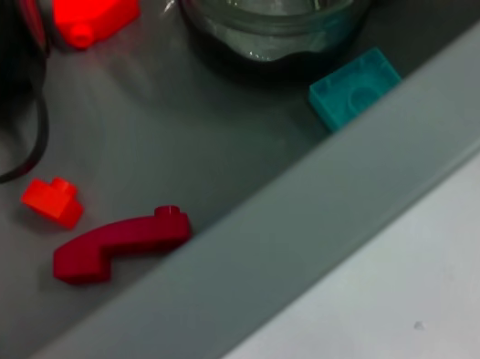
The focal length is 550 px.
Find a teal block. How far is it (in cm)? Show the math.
Position in the image: (353, 87)
Endpoints: (318, 112), (387, 60)
Size in pixels = √((387 − 318)² + (112 − 60)²) = 86 px
Physical size ≈ 3.5 cm
Distance = focal length × physical size ÷ size in pixels = 550 × 3.5 ÷ 86 = 22.4 cm
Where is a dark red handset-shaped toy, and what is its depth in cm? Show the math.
Position in the image: (118, 245)
Endpoints: (54, 277), (186, 213)
Size in pixels = √((186 − 54)² + (277 − 213)²) = 147 px
Physical size ≈ 5.0 cm
Distance = focal length × physical size ÷ size in pixels = 550 × 5.0 ÷ 147 = 18.7 cm
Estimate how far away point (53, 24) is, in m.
0.229
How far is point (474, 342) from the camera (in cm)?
20.4
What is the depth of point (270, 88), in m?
0.228
